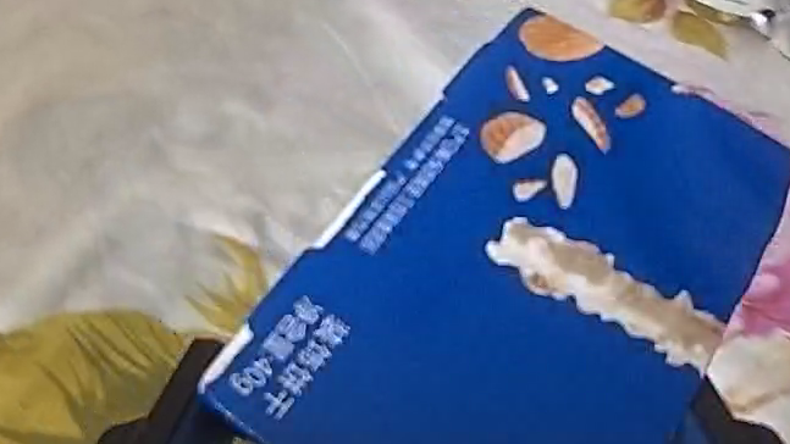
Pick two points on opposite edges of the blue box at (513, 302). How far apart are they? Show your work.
Real size ≈ 5.7 cm
Opposite edges: (359, 195), (683, 420)
Size in the image = √((683 − 359)² + (420 − 195)²) = 394 px
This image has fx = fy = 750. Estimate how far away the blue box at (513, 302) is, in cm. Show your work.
Depth = focal length × real size / size in the image = 750 × 5.7 / 394 = 10.9 cm
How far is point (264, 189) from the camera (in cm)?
23.2
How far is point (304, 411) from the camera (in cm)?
9.3
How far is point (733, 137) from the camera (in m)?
0.122
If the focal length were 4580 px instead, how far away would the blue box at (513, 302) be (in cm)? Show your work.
Depth = focal length × real size / size in the image = 4580 × 5.7 / 394 = 66.3 cm
